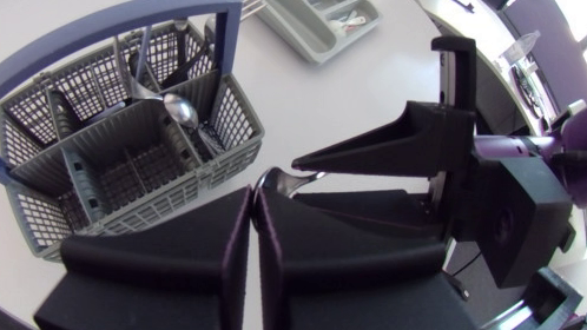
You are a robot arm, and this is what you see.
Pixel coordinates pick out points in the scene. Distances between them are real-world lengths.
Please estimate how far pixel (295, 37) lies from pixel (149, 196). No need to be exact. Approx. 13 in
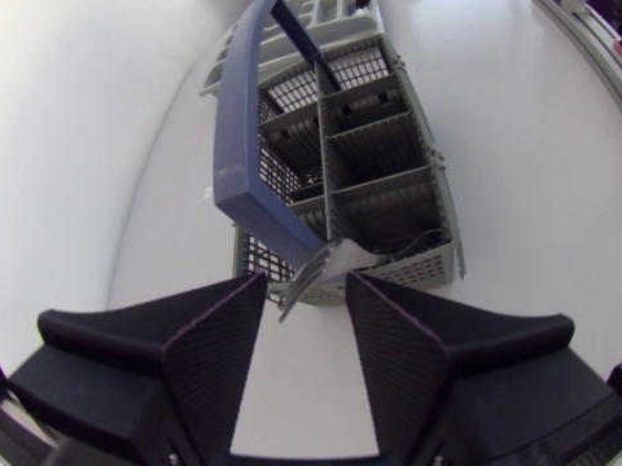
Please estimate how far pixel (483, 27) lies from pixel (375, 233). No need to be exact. Approx. 15 in
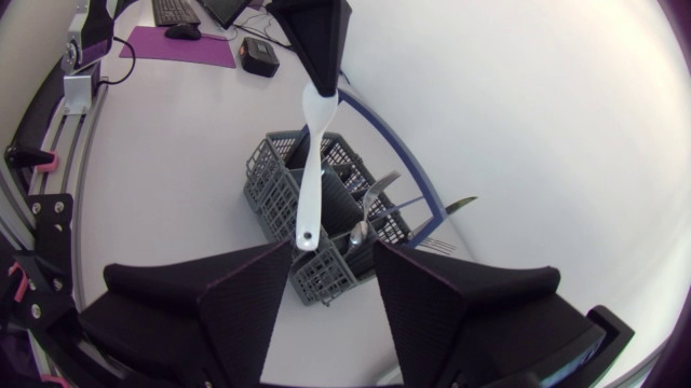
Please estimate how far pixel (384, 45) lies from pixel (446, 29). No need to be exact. Approx. 11 in
